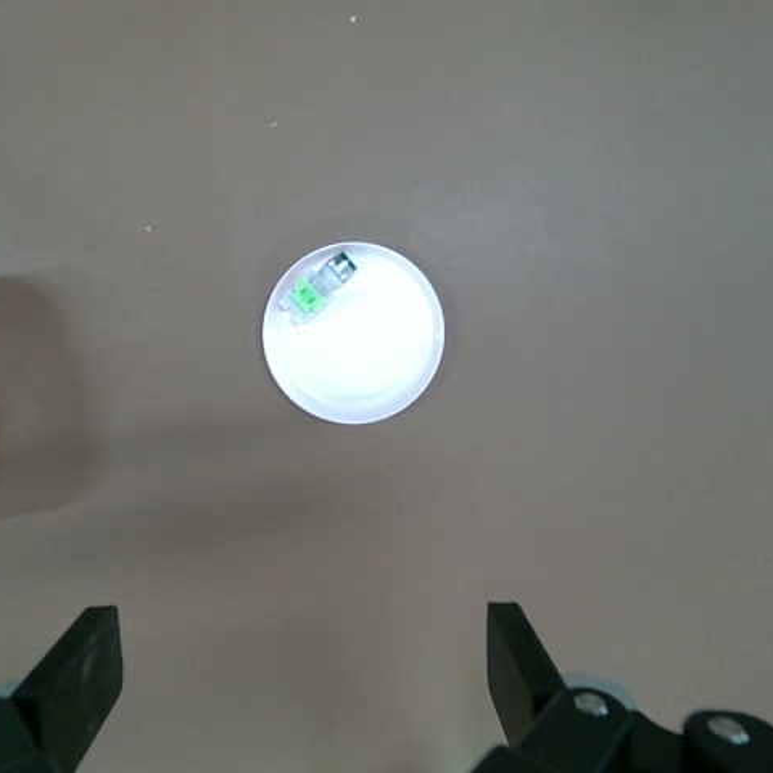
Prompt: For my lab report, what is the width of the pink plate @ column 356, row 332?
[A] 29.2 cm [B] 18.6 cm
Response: [B]

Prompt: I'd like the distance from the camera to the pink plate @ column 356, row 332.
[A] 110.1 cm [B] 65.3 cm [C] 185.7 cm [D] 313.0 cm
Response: [B]

